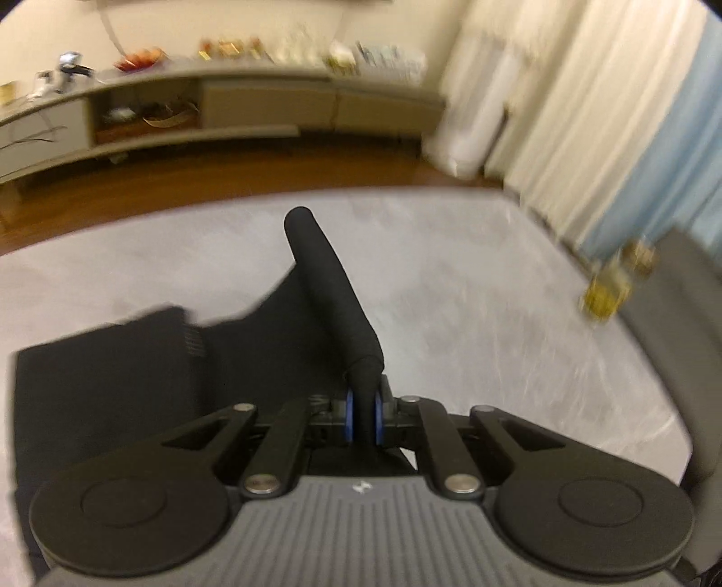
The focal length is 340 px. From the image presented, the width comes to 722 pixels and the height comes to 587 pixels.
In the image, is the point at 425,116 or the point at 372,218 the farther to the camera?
the point at 425,116

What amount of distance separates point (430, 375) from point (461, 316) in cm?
9.9

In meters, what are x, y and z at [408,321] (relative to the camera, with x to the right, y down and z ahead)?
(0.050, 0.017, 0.361)

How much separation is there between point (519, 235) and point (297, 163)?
3.719ft

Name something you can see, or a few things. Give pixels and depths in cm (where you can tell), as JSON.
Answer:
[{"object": "black garment", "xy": [113, 370]}, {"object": "wooden floor strip", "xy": [225, 180], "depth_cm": 120.1}, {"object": "long low cabinet", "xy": [203, 112], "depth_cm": 103.8}, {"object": "dark roll", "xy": [325, 280]}]

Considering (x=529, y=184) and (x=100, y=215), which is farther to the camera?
(x=529, y=184)

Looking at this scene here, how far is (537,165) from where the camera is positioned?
1528mm

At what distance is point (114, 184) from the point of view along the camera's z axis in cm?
105.7

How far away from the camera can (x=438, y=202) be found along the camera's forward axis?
54.6 cm

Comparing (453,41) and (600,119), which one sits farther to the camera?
(453,41)

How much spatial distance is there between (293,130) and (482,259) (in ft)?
3.734

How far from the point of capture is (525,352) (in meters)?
0.376

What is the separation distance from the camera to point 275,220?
0.413m

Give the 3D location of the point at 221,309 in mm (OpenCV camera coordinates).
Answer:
(-138, 4, 311)

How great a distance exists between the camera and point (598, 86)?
103.1 centimetres

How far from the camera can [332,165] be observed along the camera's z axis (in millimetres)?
1447

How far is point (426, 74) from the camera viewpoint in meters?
1.566

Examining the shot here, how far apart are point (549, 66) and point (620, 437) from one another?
1.780m
